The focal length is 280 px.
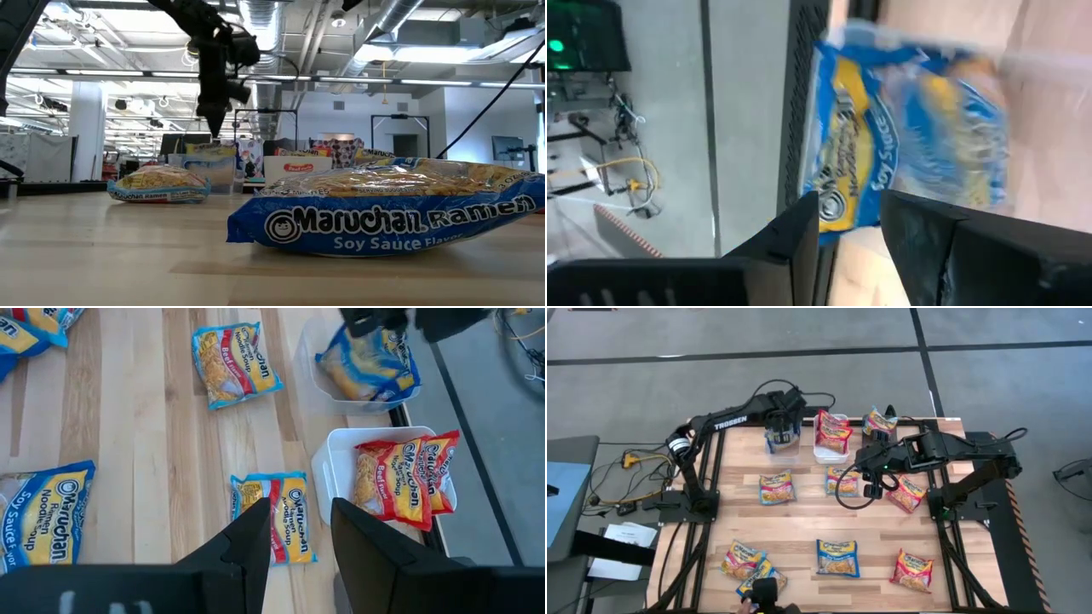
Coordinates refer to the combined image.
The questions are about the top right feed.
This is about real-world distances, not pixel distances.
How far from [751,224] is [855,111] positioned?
1.610m

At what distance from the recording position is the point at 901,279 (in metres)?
0.084

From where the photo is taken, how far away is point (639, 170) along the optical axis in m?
2.225

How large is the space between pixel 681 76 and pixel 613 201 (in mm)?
1786

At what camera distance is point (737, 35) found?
1.342 metres

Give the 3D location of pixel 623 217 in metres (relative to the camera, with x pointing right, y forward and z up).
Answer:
(-1.908, 2.621, -0.594)

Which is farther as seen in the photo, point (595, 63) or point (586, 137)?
point (586, 137)

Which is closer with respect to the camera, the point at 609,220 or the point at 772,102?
the point at 772,102

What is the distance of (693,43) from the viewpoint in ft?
5.035

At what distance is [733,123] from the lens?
1.515 metres

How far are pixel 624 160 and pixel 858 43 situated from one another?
273.0 cm

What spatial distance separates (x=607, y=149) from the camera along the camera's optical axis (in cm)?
229.1

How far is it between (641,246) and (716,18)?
2.260m

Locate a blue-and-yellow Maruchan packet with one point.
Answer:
(913, 127)

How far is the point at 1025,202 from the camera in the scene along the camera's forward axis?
193 millimetres

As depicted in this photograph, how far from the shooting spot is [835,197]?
174mm

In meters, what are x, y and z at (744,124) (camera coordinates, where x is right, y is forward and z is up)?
(-0.410, 1.467, 0.169)

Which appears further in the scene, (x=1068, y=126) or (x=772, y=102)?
(x=772, y=102)
